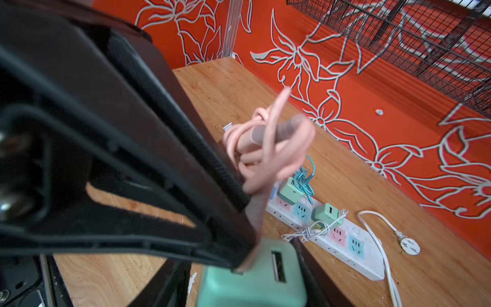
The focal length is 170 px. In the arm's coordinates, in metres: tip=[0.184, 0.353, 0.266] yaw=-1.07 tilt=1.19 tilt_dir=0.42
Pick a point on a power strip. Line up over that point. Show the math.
Power strip: at (369, 268)
Going straight down, the gripper lands at: (206, 288)
Gap right in the image ≈ 0.309 m
Gap up in the image ≈ 0.029 m
Image right, in the arm's axes = (cos(yaw), sin(yaw)) = (cos(-1.07), sin(-1.07)) = (0.480, -0.877)
Image up, in the arm's axes = (-sin(yaw), cos(yaw)) = (0.877, 0.480)
Move = gap right × image right + gap up × image up = 0.309 × (0.480, -0.877) + 0.029 × (0.877, 0.480) = (0.174, -0.257) m
New position = tip + move = (0.184, 0.353) + (0.174, -0.257) = (0.358, 0.096) m
Distance to move = √(0.174² + (-0.257)²) = 0.310 m
Already lined up (within 0.02 m)? 0.310 ≥ 0.02, so no
